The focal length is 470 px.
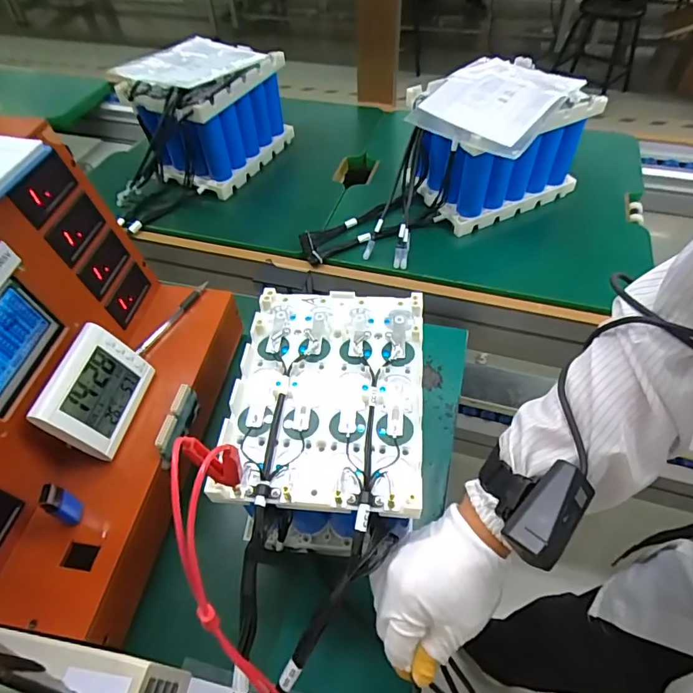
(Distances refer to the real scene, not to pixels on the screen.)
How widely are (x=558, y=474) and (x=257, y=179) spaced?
750 millimetres

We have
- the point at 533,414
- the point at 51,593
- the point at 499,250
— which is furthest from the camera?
the point at 499,250

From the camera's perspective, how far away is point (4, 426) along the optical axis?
1.391 ft

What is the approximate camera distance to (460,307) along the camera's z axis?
27.18 inches

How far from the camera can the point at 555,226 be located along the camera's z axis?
804mm

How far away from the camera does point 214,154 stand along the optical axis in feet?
2.610

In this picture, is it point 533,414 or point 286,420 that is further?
point 286,420

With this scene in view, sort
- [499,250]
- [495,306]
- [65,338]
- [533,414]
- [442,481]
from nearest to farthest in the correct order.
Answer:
[533,414], [65,338], [442,481], [495,306], [499,250]

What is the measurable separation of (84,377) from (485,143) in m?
0.557

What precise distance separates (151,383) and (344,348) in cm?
23.4

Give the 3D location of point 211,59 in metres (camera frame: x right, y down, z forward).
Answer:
(-0.226, -0.480, 0.789)

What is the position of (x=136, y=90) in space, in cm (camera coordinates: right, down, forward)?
(-33.3, -40.6, 74.9)

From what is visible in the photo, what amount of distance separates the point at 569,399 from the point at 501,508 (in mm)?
99

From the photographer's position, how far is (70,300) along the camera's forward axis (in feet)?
1.629

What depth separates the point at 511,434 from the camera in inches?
15.00

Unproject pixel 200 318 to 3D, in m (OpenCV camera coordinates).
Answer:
(-0.188, -0.036, 0.611)

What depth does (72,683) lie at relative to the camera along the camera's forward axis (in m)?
0.339

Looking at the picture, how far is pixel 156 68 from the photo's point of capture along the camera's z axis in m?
0.745

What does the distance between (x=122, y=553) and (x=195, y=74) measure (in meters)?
0.711

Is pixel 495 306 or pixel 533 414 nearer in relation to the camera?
pixel 533 414

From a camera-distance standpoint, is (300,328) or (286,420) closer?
(286,420)

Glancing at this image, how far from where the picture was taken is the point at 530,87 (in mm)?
674

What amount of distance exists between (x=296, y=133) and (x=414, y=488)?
812 mm
